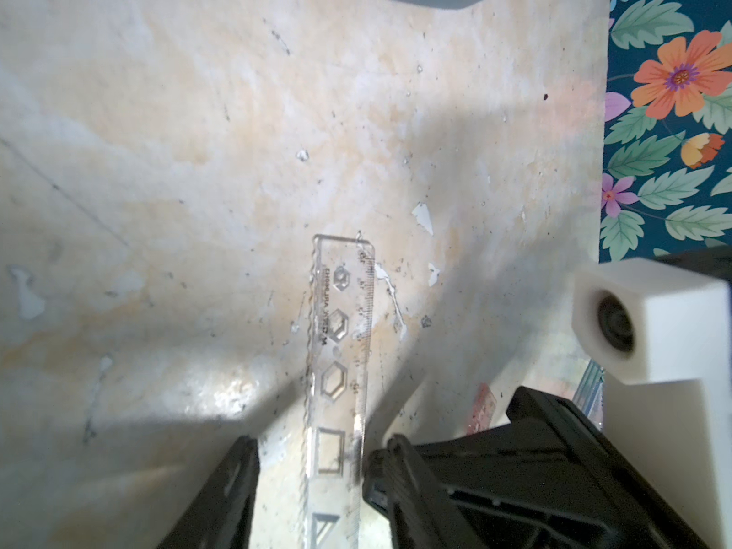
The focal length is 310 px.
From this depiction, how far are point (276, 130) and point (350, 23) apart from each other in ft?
0.159

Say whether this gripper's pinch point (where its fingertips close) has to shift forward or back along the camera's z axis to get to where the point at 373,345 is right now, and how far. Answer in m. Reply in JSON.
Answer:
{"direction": "forward", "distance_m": 0.031}

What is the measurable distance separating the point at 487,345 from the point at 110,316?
0.654 feet

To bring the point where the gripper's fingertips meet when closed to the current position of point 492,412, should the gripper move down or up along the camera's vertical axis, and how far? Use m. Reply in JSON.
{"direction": "down", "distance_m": 0.037}

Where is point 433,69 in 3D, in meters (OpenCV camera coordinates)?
(0.029, -0.085, 0.142)

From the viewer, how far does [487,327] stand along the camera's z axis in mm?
204

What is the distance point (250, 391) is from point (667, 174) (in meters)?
0.626

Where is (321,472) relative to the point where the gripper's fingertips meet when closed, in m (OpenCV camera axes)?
(-0.003, 0.015, 0.013)

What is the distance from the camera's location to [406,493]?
8.2 centimetres

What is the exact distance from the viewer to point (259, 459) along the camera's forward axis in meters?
0.088

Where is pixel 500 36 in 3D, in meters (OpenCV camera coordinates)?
(0.075, -0.128, 0.190)

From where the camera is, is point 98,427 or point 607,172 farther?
point 607,172

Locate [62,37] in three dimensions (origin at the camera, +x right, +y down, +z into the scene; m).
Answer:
(-0.059, -0.043, 0.052)

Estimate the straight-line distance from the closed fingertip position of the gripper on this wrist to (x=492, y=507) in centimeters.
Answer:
5.8

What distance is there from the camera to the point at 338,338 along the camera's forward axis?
0.107m

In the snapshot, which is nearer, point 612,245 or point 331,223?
point 331,223

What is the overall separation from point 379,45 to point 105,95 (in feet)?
0.305

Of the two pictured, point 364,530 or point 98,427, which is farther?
point 364,530

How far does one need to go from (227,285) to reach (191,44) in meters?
0.056

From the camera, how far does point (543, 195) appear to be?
26.5 centimetres

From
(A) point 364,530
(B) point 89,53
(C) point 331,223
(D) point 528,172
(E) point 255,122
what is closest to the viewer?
(B) point 89,53

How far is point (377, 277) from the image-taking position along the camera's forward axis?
0.124 meters

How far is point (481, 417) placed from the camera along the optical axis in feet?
0.689

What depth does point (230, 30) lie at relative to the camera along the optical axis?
7.5cm

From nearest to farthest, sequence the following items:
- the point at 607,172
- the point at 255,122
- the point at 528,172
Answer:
the point at 255,122 < the point at 528,172 < the point at 607,172

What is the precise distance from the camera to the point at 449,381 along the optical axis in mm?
174

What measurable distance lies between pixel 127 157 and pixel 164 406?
0.183 ft
